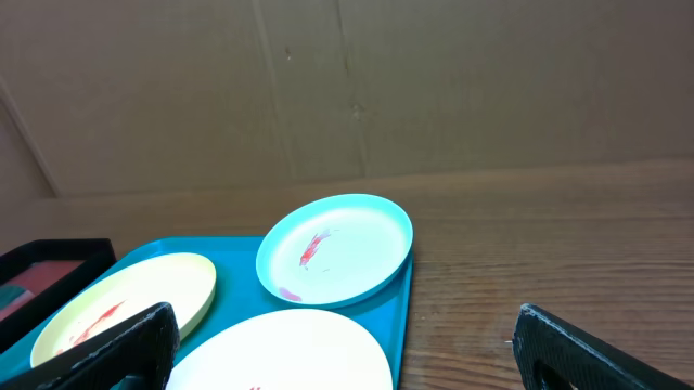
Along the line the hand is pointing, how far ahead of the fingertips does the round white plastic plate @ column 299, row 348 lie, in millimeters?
151
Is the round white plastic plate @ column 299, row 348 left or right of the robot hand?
left
